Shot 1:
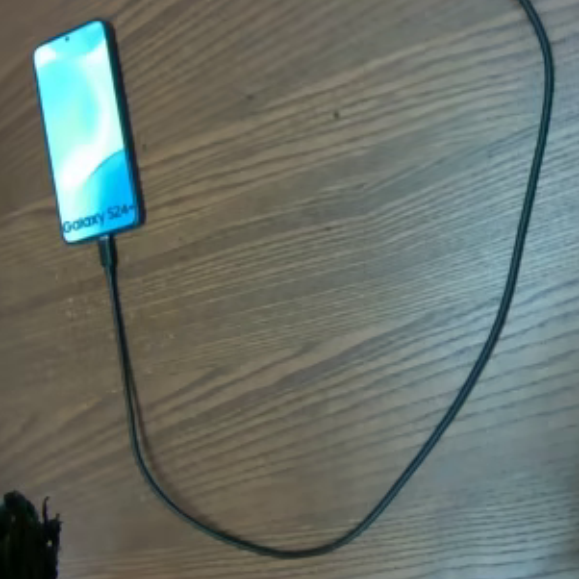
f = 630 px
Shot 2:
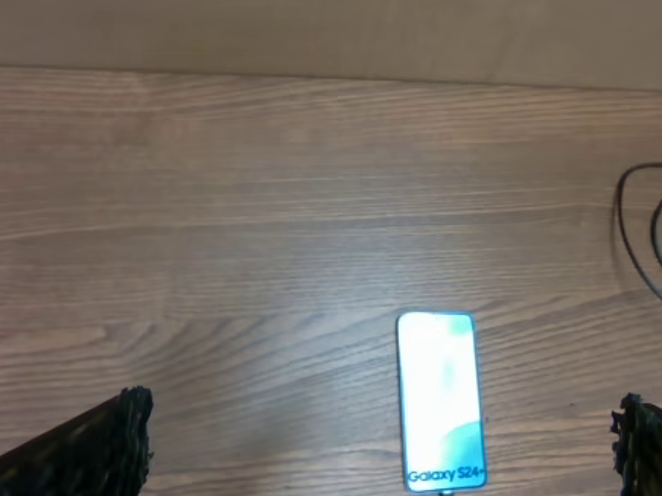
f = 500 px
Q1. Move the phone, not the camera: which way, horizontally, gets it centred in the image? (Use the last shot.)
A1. Left.

